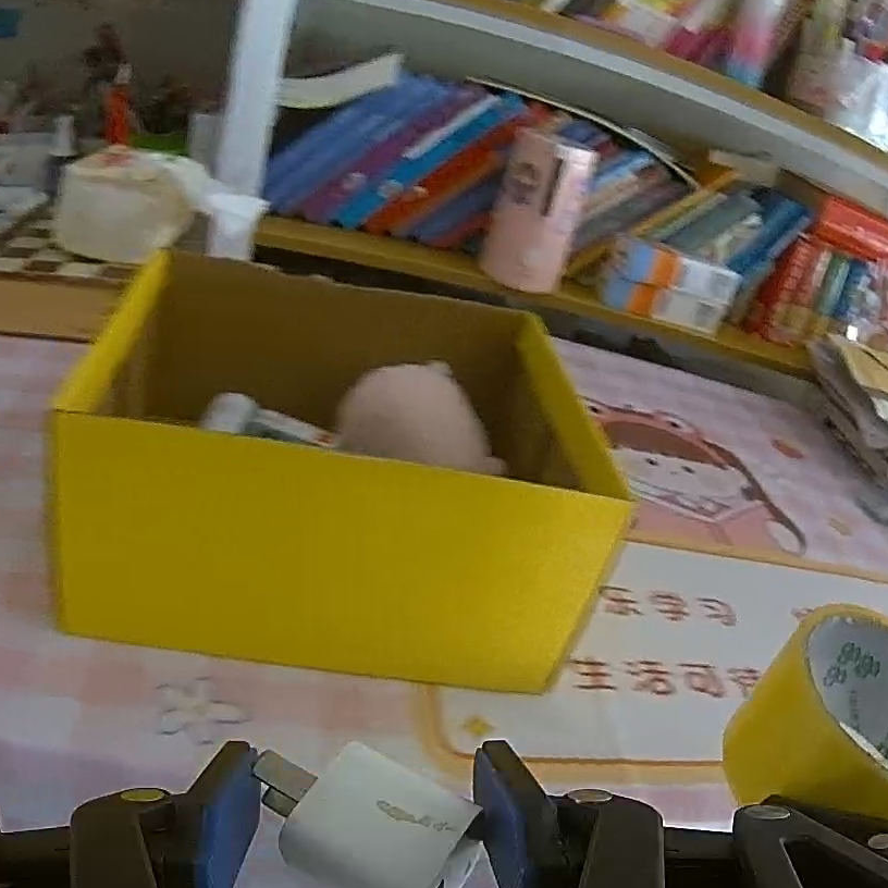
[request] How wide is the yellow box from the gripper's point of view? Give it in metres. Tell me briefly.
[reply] Looks like 0.233 m.
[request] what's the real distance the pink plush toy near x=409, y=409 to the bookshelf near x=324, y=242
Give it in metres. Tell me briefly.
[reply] roughly 0.414 m
